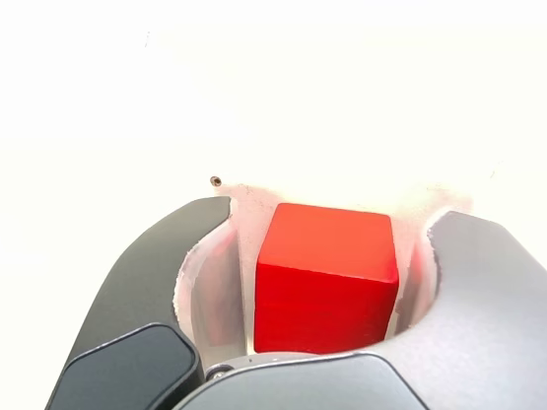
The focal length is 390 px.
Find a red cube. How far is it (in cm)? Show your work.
Location: (326, 276)
Edge pixels: (255, 277), (398, 282)
Apparent size = √((398 - 255)² + (282 - 277)²) = 143 px
Real size ≈ 3.9 cm
Distance = focal length · real size / apparent size = 390 · 3.9 / 143 = 10.6 cm
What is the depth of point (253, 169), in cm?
14.0
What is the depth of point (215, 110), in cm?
13.3
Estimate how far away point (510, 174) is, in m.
0.117
